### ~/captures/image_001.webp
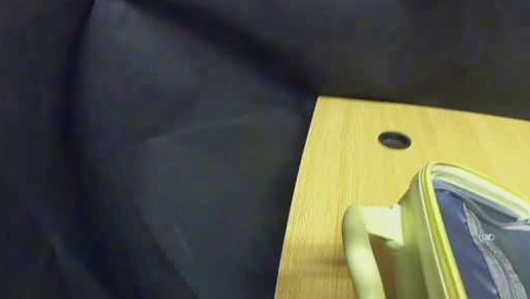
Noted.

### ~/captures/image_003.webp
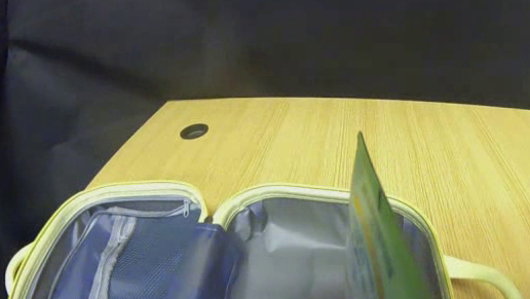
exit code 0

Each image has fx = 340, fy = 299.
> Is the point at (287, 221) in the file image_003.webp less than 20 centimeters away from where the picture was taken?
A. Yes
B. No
B. No
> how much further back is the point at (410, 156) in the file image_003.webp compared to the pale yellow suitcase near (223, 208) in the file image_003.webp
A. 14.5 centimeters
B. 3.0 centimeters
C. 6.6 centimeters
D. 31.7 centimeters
A. 14.5 centimeters
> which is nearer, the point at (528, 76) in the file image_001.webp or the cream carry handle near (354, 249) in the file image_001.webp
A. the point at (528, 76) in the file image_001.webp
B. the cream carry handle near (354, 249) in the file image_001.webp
B. the cream carry handle near (354, 249) in the file image_001.webp
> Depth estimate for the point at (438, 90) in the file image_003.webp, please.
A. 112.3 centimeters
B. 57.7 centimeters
B. 57.7 centimeters
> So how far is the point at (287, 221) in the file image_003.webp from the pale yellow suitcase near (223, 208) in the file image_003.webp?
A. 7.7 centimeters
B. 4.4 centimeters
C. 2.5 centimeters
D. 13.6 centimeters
A. 7.7 centimeters
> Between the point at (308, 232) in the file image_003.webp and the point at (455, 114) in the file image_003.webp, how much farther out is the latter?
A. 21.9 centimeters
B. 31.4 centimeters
A. 21.9 centimeters
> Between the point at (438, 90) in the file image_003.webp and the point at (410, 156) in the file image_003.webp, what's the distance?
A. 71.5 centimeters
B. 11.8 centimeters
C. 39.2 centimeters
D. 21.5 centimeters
D. 21.5 centimeters
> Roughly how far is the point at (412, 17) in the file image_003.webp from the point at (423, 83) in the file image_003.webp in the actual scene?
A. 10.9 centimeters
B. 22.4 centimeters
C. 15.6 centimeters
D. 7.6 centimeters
C. 15.6 centimeters
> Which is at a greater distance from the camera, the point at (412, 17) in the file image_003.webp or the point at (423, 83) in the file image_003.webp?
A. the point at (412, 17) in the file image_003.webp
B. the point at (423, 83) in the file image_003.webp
B. the point at (423, 83) in the file image_003.webp
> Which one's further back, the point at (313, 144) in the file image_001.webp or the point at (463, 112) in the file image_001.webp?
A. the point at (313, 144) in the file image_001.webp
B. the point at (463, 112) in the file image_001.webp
B. the point at (463, 112) in the file image_001.webp
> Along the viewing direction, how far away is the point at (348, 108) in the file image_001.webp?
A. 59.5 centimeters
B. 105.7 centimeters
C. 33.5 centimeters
A. 59.5 centimeters
